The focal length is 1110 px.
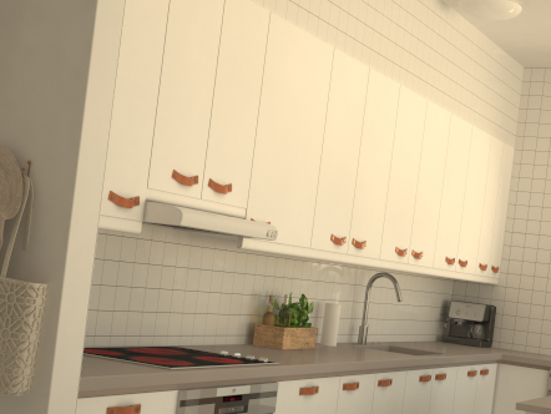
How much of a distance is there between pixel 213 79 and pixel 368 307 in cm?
241

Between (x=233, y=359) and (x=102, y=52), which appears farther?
(x=233, y=359)

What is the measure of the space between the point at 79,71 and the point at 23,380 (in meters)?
0.86

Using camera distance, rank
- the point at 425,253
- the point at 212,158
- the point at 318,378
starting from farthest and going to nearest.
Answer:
the point at 425,253 → the point at 318,378 → the point at 212,158

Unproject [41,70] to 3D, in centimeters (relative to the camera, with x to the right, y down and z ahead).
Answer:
(-65, -38, 321)

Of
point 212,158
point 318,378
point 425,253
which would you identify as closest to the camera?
point 212,158

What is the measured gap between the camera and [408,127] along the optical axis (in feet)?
19.3

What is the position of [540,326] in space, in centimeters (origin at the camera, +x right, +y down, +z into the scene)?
(181, 81, 741)

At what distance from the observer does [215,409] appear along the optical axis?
392 cm

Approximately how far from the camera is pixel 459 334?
7.56 m

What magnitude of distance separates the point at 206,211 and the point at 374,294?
98.1 inches

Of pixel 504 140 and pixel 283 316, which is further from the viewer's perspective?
pixel 504 140

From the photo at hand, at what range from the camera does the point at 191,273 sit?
4.78 metres

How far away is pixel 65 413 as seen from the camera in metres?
3.15

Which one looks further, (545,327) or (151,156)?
(545,327)

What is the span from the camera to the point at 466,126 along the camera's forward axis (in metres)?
6.71

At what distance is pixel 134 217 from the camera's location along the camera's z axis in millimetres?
3824

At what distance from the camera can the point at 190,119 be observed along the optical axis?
4.07m

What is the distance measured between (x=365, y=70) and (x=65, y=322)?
2649 mm

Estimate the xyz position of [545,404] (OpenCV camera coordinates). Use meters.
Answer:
(1.15, 0.84, 4.59)

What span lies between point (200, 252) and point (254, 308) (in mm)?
584

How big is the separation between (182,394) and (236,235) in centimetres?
72

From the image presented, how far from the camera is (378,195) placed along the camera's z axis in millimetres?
5616
